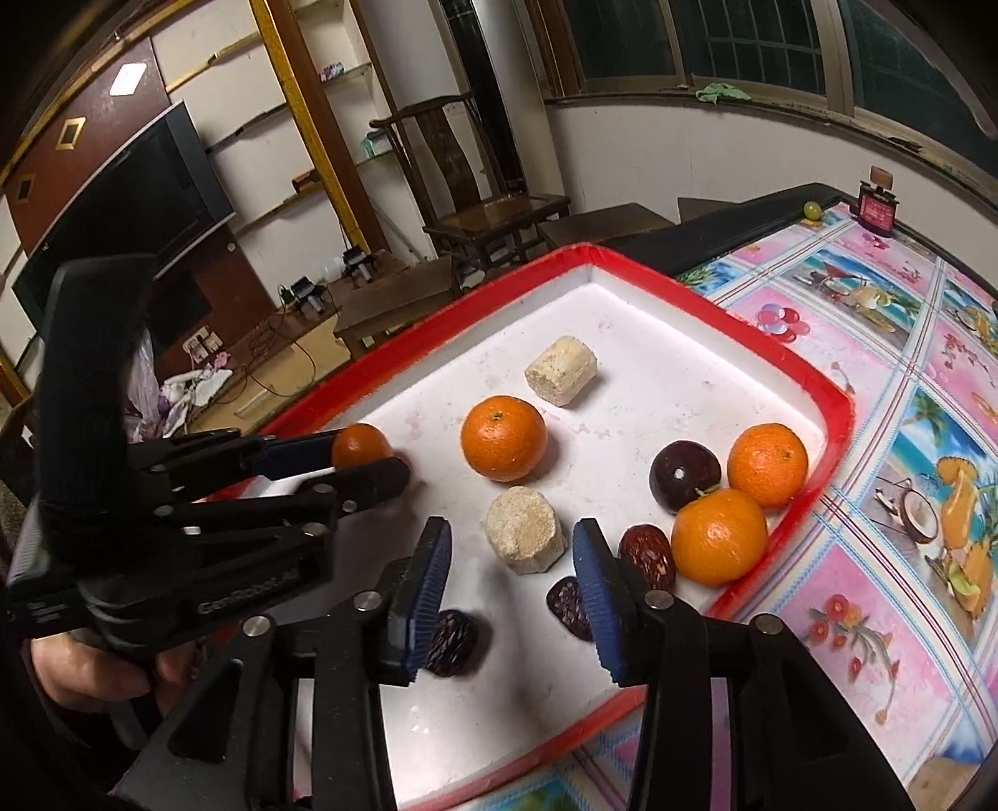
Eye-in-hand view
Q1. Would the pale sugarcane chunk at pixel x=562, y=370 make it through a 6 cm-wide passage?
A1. Yep.

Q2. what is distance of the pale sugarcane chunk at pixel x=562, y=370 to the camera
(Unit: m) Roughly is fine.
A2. 0.18 m.

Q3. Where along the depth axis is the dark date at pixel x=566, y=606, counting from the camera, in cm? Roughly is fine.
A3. 12 cm.

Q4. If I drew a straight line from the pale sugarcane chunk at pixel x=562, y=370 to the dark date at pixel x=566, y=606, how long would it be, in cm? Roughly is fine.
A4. 10 cm.

